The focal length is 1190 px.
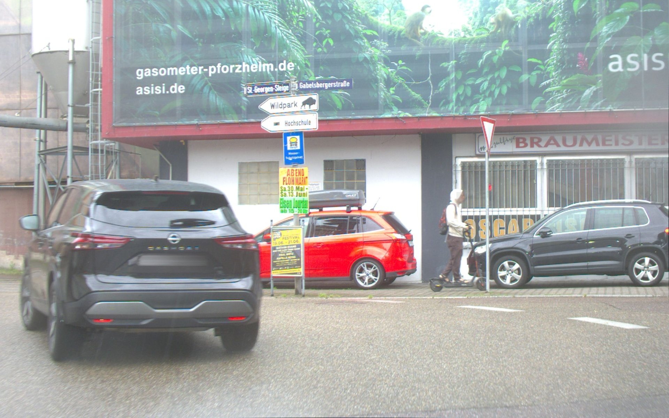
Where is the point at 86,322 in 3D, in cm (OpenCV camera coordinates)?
(-197, 94, 958)

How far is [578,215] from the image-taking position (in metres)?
24.6

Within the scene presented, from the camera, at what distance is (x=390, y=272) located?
80.2 ft

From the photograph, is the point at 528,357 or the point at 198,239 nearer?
the point at 198,239

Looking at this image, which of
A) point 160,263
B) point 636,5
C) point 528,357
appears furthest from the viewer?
point 636,5

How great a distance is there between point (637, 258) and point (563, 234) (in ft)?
4.74

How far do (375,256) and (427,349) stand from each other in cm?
1345

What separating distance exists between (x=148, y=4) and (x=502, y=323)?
1588cm

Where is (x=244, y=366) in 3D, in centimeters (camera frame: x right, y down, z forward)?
(-74, 135, 1000)

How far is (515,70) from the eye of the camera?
82.1 feet

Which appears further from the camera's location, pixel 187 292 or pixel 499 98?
pixel 499 98

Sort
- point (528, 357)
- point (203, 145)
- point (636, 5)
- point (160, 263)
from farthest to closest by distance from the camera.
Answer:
1. point (203, 145)
2. point (636, 5)
3. point (528, 357)
4. point (160, 263)

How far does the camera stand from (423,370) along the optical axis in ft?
32.6

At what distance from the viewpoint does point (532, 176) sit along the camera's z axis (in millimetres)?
25946

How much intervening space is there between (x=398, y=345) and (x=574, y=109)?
1433 cm

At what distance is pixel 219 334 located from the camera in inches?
387

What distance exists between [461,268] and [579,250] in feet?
8.04

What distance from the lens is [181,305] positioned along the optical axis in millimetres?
9732

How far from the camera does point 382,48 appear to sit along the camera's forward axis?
25713mm

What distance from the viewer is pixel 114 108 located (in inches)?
1306

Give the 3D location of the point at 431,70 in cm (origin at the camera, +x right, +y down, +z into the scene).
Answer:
(211, -284, 2544)

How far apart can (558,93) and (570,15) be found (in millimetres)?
1644
